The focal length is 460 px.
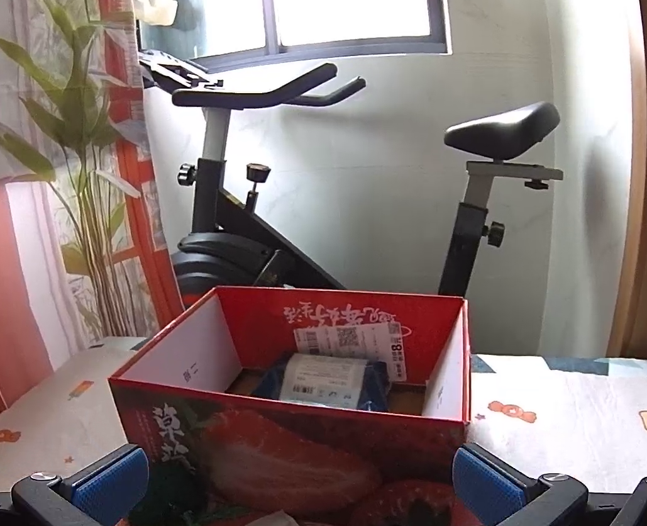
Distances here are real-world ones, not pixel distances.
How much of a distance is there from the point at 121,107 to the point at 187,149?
0.500 metres

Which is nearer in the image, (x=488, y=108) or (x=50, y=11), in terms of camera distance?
(x=50, y=11)

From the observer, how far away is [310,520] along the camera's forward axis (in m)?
0.369

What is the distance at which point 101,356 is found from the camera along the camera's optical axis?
27.75 inches

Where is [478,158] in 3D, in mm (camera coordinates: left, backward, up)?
(-409, -1182, 286)

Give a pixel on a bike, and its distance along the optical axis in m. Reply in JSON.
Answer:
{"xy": [272, 240], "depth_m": 1.082}

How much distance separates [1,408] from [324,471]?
20.24 inches

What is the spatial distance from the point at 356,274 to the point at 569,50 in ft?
2.806

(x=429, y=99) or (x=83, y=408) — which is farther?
(x=429, y=99)

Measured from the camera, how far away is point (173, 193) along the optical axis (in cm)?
136.4

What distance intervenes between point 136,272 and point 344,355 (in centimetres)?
52.0

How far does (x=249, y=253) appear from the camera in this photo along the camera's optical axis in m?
1.079

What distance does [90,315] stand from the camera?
2.497ft

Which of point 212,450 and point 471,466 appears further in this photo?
point 212,450

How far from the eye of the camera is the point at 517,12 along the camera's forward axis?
1044 millimetres

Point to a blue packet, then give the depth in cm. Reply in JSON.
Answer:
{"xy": [329, 384], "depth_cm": 51.0}

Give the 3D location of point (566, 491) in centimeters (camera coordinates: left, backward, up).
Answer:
(-4.9, -7.6, -4.3)

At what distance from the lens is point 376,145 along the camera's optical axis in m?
1.244

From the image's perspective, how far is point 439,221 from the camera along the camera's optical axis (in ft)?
4.139

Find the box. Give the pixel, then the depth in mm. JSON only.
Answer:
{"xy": [297, 419], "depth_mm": 335}
